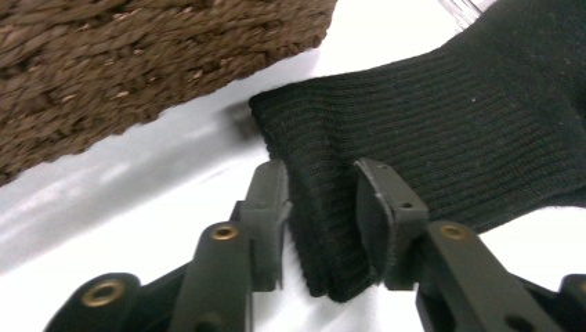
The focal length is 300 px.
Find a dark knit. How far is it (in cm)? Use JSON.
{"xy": [465, 114], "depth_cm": 11.3}
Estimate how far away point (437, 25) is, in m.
0.149
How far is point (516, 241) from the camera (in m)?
0.110
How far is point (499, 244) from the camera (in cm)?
10.2
